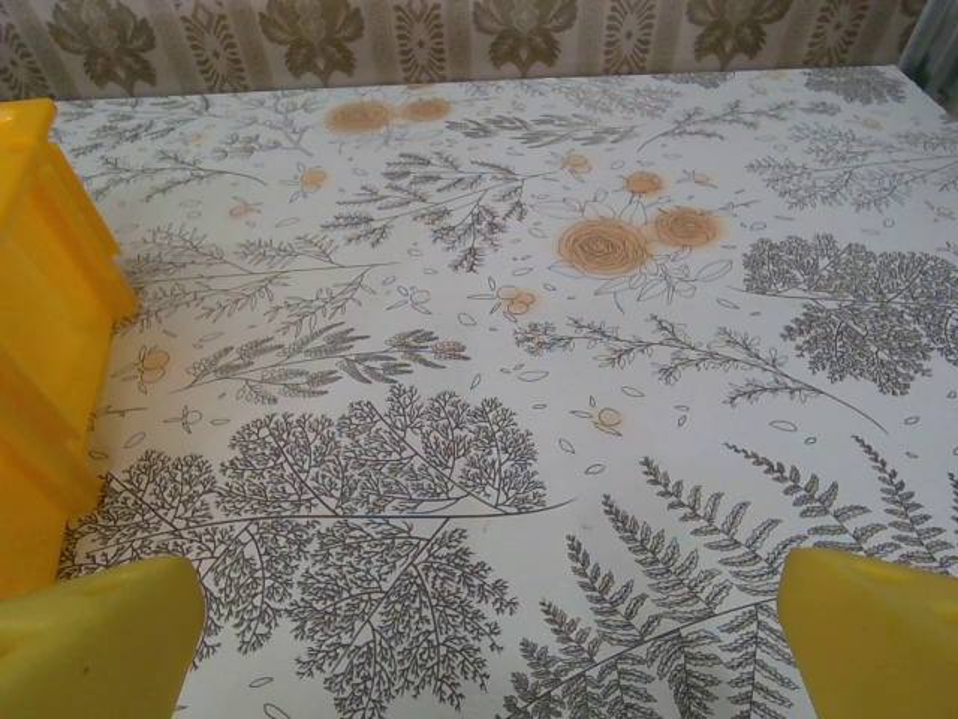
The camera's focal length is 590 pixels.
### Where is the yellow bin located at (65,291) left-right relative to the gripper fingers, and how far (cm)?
Something like 14.6 centimeters to the left.

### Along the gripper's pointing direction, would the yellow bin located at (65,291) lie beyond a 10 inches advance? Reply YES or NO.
NO.

